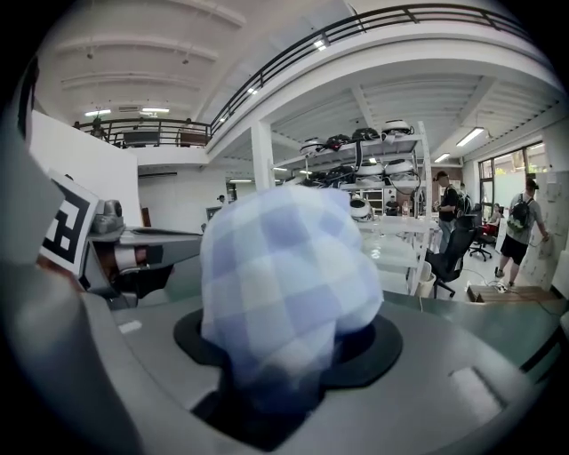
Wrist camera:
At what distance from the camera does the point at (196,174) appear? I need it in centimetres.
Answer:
412.8 cm
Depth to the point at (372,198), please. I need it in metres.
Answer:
4.801 m
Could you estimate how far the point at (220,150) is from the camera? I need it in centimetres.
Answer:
275.1 cm
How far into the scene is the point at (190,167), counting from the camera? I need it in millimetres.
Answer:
3929 mm
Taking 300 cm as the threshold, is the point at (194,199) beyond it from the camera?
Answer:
yes
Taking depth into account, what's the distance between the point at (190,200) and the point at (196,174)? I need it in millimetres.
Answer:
952 mm
